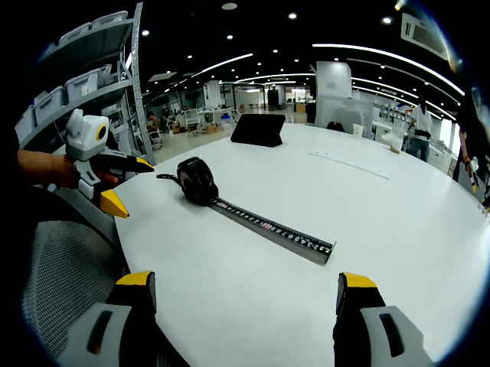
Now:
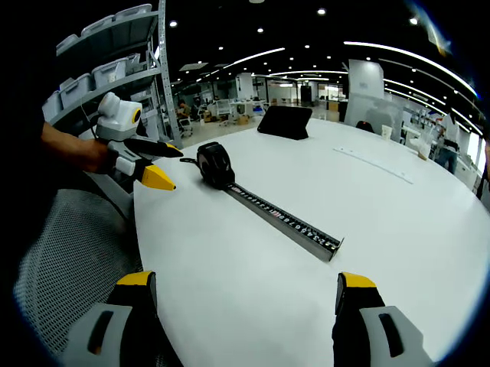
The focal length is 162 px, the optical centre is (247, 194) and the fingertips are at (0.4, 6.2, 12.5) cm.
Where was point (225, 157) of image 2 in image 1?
[207, 172]
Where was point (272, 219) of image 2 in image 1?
[263, 231]
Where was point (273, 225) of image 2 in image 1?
[264, 236]
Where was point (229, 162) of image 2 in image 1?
[211, 177]
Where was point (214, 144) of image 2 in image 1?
[195, 159]
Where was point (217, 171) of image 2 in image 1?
[200, 187]
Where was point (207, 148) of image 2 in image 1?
[189, 165]
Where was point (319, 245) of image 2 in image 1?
[314, 251]
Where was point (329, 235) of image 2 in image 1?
[322, 240]
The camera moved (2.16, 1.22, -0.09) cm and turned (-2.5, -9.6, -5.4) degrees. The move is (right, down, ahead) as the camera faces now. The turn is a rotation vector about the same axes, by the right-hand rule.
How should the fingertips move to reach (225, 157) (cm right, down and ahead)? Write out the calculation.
Match in image 1: (207, 172)
Lens distortion: small
With the camera's turn undone = (207, 172) rotated by (2.5, 9.6, 5.4) degrees = (237, 163)
Disparity in x = 237 - 225 = 12 px
Pixels from centre = 237 - 247 = -10 px
Depth = (focal length · move right - pixels from centre · move ahead) / disparity = (162 · 2.16 - (-10) · (-0.09)) / 12 = (349.92 - 0.9) / 12 = 349.02 / 12 = 29.1 cm
Right of the camera ≈ -4.1 cm
Down from the camera ≈ -6.9 cm
From the fingertips = (right, down, depth) - fingertips = (-4.1, -6.9, 29.1) - (0.4, 6.2, 12.5) = (-4.5, -13.1, 16.6) cm
Between the fingers? no
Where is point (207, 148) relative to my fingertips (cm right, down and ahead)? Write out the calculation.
Match in image 1: (189, 165)
Lens distortion: too large to triangulate
Depth by eye ≈ 29.4 cm
Right of the camera ≈ -7.6 cm
Down from the camera ≈ -8.7 cm
From the fingertips = (right, down, depth) - fingertips = (-7.6, -8.7, 29.4) - (0.4, 6.2, 12.5) = (-8.0, -14.9, 16.9) cm
Between the fingers? no
